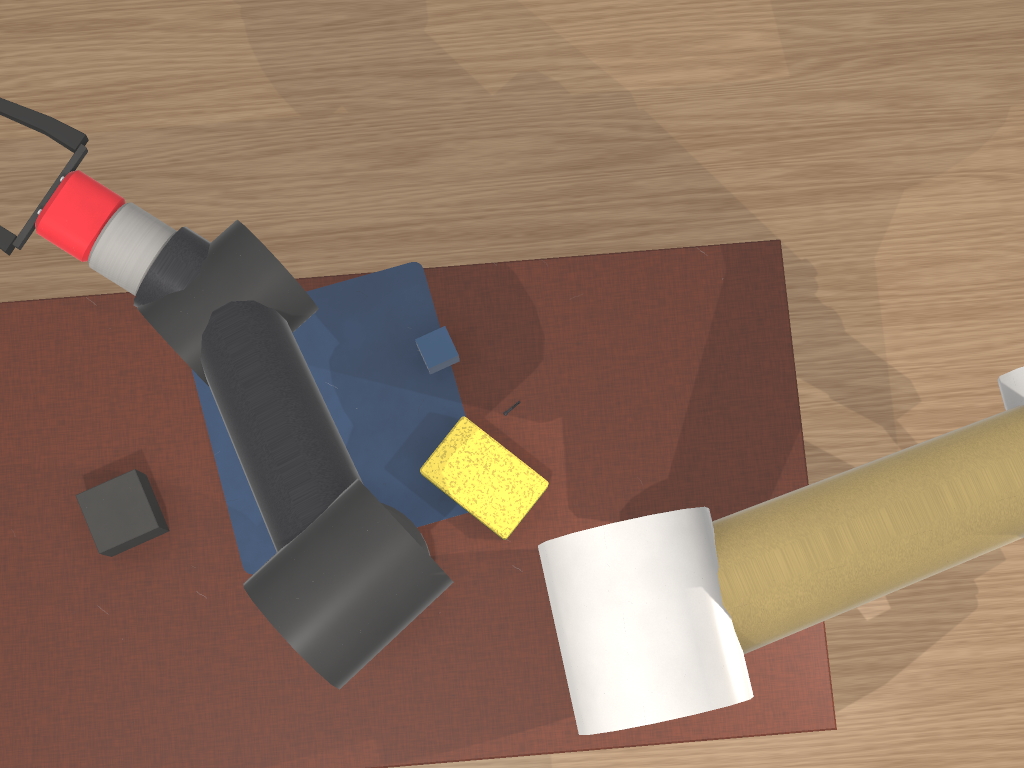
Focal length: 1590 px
Prompt: Looking at this photo, what's the depth of the box at 122,513? A rough figure will do. Write numbers in words.
Response: One hundred fifty-seven centimetres

Prompt: how far away is the cube at 437,350 from the camera in this shot
A rough figure will do. Write numbers in words.
Response: One hundred sixty-one centimetres

Prompt: Does the spot at pixel 341,592 appear closer to the camera than the sponge at 484,478 in this picture? Yes or no?
Response: Yes

Prompt: At what distance from the camera does the spot at pixel 435,474 appear? A rough figure will do. Write numbers in words.
Response: One hundred sixty centimetres

Prompt: The spot at pixel 376,264 farther than the spot at pixel 66,715 by? A rough figure will do. Write numbers in words.
Response: Seventy-two centimetres

Prompt: Find the distance between the spot at pixel 412,11 and the camera. A rough figure will do. Write numbers in words.
Response: Two hundred thirty-seven centimetres

